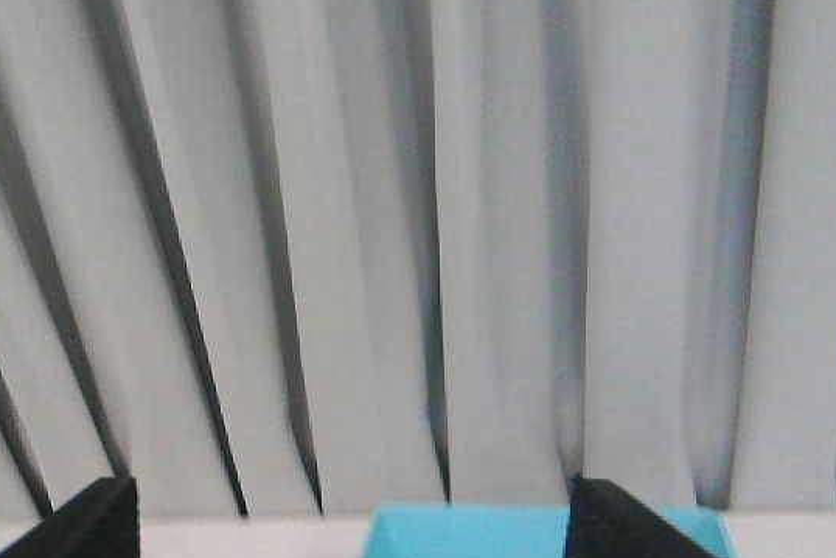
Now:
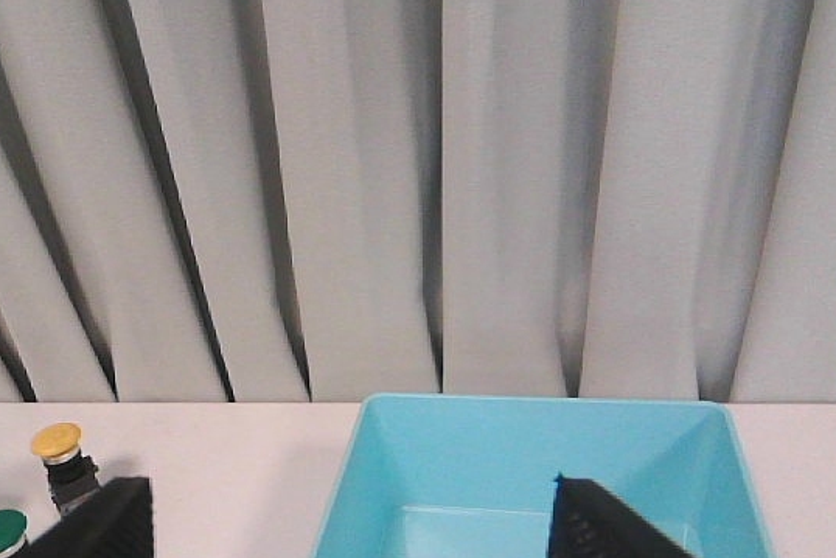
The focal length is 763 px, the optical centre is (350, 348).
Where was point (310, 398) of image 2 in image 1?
[321, 515]
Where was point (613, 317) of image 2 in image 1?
[609, 428]
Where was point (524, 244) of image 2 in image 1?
[521, 360]
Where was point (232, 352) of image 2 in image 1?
[246, 466]
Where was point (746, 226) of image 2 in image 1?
[727, 341]
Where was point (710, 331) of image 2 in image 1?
[703, 441]
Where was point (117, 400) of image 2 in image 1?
hidden
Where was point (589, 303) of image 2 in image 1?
[586, 415]
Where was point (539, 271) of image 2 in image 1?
[537, 385]
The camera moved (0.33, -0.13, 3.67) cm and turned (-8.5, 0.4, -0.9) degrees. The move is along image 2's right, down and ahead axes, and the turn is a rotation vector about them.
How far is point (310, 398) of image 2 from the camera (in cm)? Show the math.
In image 1: (321, 515)
Lens distortion: small
Without the rotation = (321, 515) rotated by (8.5, -0.4, 0.9) degrees = (315, 399)
Disparity in x = 315 - 310 = 5 px, too small to triangulate
Estimated depth: about 73.6 cm
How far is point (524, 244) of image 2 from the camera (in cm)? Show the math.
In image 1: (521, 360)
Lens distortion: small
Without the rotation = (521, 360) rotated by (8.5, -0.4, 0.9) degrees = (518, 249)
Disparity in x = 518 - 524 = -6 px, too small to triangulate
Estimated depth: about 59.8 cm
